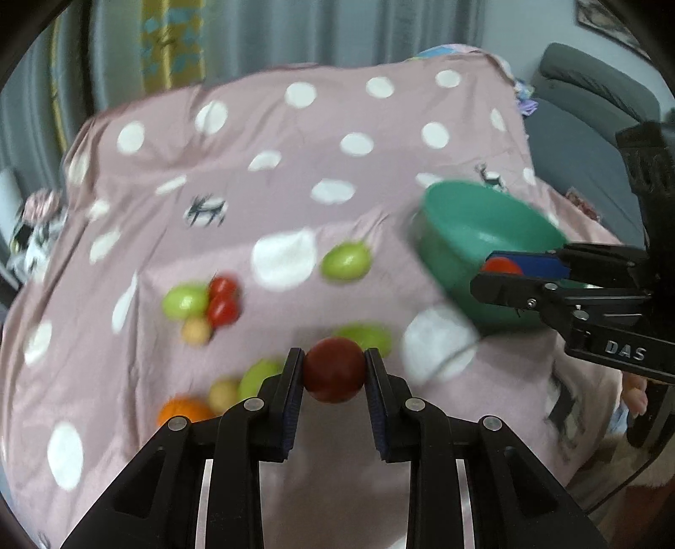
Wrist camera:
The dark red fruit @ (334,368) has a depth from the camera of 10.1 cm.
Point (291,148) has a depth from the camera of 47.5 cm.
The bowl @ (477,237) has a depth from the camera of 31.4 cm.
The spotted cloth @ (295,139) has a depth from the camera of 48.0 cm.
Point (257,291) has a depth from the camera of 25.4 cm.
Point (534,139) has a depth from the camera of 50.7 cm.
